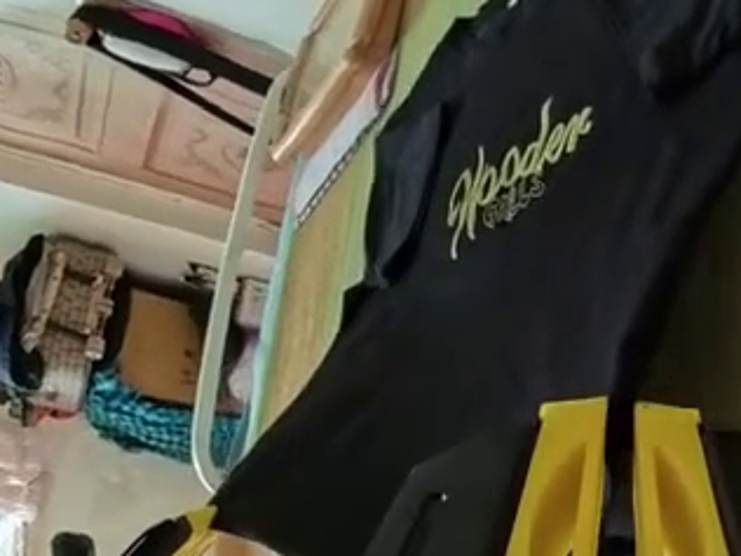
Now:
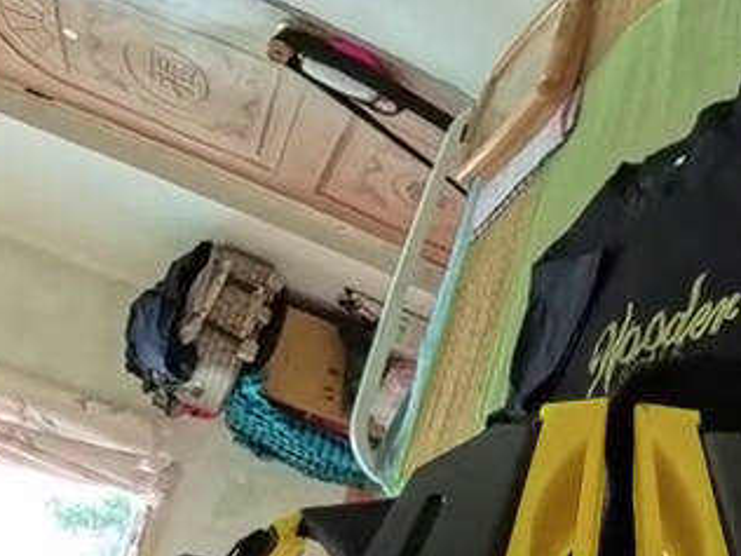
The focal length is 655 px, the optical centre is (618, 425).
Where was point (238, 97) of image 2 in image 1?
[46, 81]
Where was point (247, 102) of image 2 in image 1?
[57, 84]
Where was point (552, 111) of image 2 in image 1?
[367, 76]
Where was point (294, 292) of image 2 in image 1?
[136, 272]
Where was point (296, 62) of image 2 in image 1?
[98, 40]
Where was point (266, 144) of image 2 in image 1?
[83, 125]
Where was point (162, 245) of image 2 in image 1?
out of view
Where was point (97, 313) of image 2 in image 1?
out of view
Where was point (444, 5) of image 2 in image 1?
out of view
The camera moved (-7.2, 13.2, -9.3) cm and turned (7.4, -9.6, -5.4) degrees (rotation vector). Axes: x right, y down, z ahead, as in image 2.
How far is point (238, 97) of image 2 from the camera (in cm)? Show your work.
Match in image 1: (46, 81)
Lens distortion: too large to triangulate
Estimated depth ≈ 181.1 cm
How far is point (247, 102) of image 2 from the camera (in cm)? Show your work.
Match in image 1: (57, 84)
Lens distortion: too large to triangulate
Estimated depth ≈ 183.2 cm
